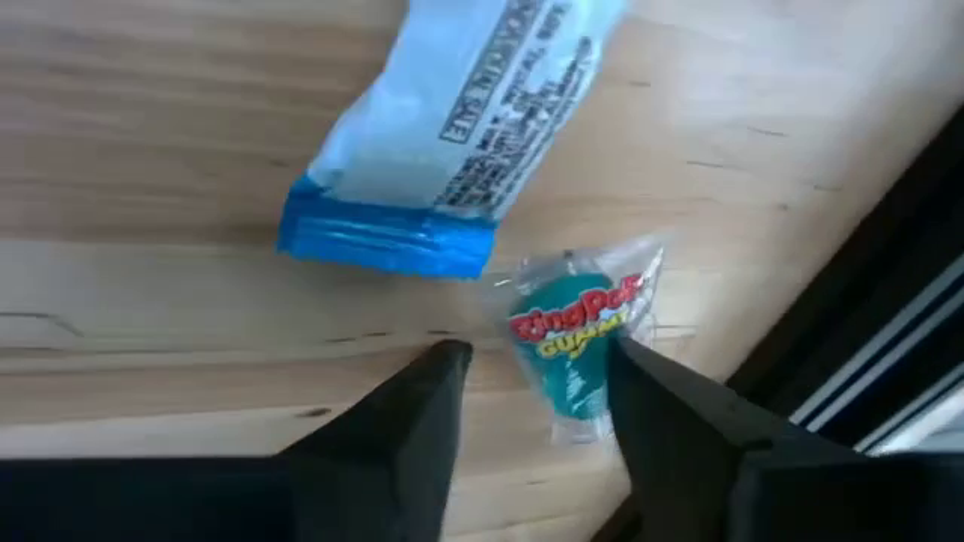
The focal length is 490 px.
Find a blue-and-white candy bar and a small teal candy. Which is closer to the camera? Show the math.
Blue-and-white candy bar: pixel (451, 128), depth ~ 6.3 cm
Small teal candy: pixel (577, 339), depth ~ 9.9 cm
Depths: 6.3 < 9.9
Closer: blue-and-white candy bar
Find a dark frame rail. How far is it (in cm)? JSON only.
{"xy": [889, 286], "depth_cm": 11.8}
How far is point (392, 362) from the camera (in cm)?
10.2
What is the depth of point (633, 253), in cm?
9.7
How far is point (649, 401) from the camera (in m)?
0.083
